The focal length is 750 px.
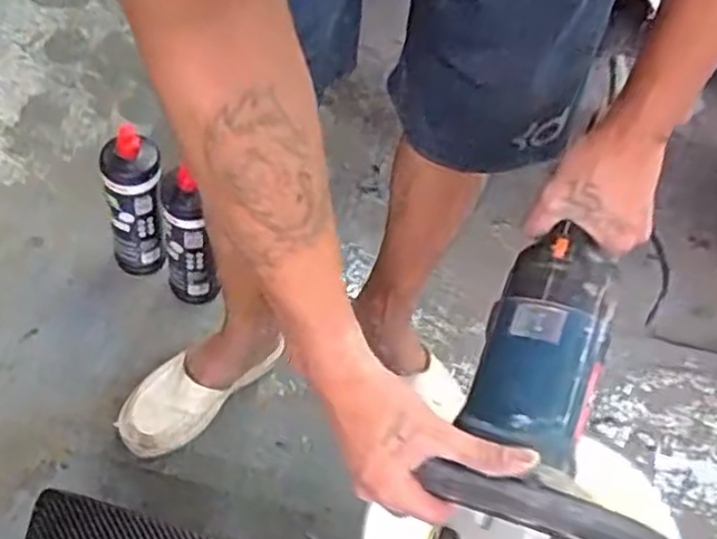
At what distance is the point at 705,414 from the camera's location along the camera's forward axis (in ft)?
3.827

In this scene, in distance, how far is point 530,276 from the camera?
0.626 m

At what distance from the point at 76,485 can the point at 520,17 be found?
29.76 inches

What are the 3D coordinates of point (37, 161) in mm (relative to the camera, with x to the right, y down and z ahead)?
(-567, -190, 1247)

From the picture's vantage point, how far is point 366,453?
1.581 ft

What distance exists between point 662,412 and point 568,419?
0.659m

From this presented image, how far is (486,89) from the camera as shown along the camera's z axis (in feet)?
2.404

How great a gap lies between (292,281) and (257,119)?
0.350 ft

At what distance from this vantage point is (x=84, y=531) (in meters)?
0.689

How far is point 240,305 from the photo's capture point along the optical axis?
91.2cm

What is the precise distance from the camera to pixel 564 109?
76.2 centimetres

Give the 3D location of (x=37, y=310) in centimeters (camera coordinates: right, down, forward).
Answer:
(-49.5, 6.3, 107.7)

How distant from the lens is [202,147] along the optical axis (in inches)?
14.98

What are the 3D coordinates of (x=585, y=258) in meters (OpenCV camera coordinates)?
(0.167, -0.006, 0.616)

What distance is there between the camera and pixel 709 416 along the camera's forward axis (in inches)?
45.89

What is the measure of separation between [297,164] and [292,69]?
0.048 metres
